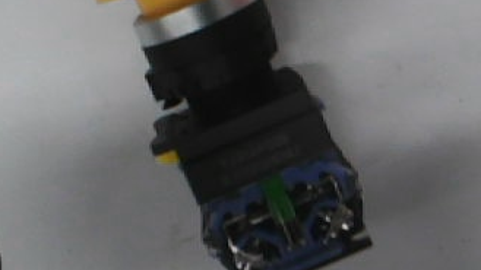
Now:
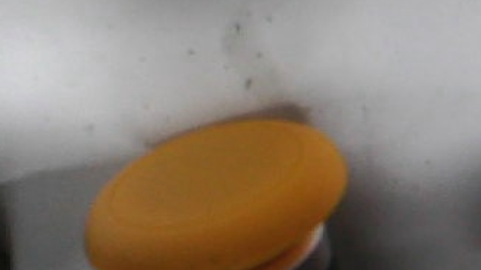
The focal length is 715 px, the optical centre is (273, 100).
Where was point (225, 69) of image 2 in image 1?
out of view
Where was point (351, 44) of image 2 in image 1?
out of view
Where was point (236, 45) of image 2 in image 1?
out of view
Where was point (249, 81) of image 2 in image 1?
out of view
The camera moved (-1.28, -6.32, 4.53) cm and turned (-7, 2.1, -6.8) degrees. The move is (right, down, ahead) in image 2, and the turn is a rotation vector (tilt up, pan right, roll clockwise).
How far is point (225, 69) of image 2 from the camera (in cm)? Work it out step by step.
Same point in image 1: out of view, so can't triangulate
Estimated depth ≈ 11.6 cm
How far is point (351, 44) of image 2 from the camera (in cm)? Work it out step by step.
Same point in image 1: out of view, so can't triangulate
Estimated depth ≈ 11.6 cm
